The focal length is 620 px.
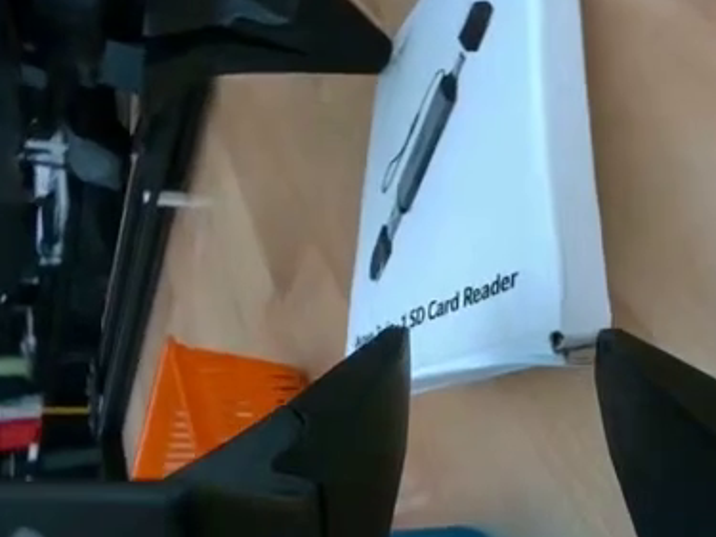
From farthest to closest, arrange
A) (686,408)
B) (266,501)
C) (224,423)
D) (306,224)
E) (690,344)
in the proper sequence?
1. (306,224)
2. (224,423)
3. (690,344)
4. (686,408)
5. (266,501)

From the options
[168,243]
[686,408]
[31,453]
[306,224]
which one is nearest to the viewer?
[686,408]

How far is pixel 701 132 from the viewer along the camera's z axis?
112 millimetres

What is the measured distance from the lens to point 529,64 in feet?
0.428

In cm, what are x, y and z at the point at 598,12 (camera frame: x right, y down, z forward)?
(5.5, -5.9, 13.5)

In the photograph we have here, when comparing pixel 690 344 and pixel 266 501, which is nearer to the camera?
pixel 266 501

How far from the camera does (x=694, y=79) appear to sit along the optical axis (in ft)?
0.372

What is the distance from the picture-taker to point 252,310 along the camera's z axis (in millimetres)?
331

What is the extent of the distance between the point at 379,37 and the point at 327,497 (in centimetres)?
17.9

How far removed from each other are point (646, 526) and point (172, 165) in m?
0.434

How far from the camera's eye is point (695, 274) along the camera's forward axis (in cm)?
11.2

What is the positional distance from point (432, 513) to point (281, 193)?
0.168m

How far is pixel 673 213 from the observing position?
0.117 meters

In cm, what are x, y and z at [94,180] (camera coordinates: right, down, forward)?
(-10.1, -3.4, 25.5)

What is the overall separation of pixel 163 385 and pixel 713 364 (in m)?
0.225

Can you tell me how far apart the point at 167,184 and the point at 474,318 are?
37.9 cm

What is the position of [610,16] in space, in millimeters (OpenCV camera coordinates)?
(57, -57, 132)

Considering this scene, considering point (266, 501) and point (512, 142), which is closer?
point (266, 501)

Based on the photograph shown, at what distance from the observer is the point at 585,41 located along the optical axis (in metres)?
0.138

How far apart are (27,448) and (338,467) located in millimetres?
2828

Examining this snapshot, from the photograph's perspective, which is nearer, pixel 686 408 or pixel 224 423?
pixel 686 408

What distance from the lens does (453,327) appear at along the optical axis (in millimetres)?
147

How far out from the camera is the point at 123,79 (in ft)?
0.663
